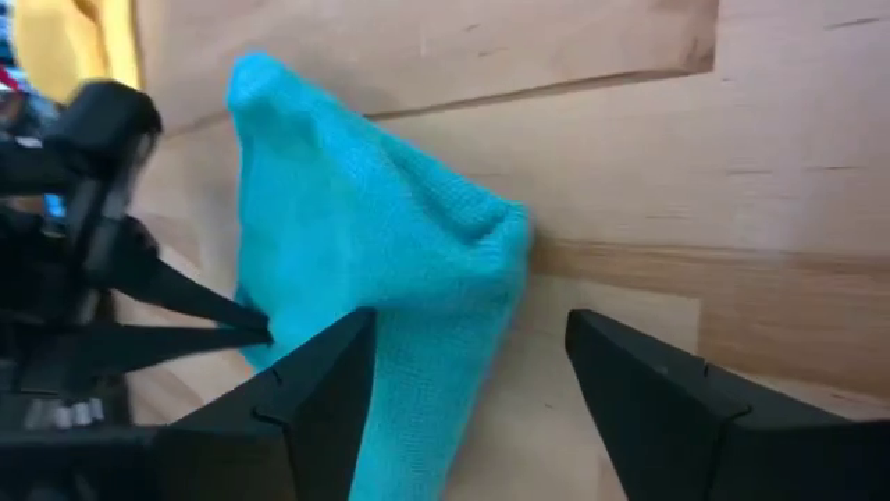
<question>Compute the up-down displacement of the yellow towel at (73, 34) from the gripper's pointing axis in the gripper's own frame.
[A] 9 cm up
[B] 9 cm down</question>
<answer>A</answer>
<question>Quick check: fingertips to the yellow towel at (73, 34), along the approach axis, how far?
[A] 5 cm
[B] 9 cm
[C] 16 cm
[D] 28 cm</question>
<answer>D</answer>
<question>Find the distance between the light blue microfiber towel at (376, 231) and the camera.
[A] 17 cm
[B] 11 cm
[C] 7 cm
[D] 4 cm</question>
<answer>B</answer>
<question>Should the hand be moved left or right to match up with the light blue microfiber towel at (376, 231)?
[A] left
[B] right</question>
<answer>A</answer>
<question>Give the up/down error between the gripper's forward axis and the light blue microfiber towel at (376, 231), measured in the wrist camera view.
[A] 2 cm up
[B] 2 cm down</question>
<answer>A</answer>
<question>lateral delta fingertips to the yellow towel at (73, 34)
[A] 29 cm left
[B] 29 cm right</question>
<answer>A</answer>
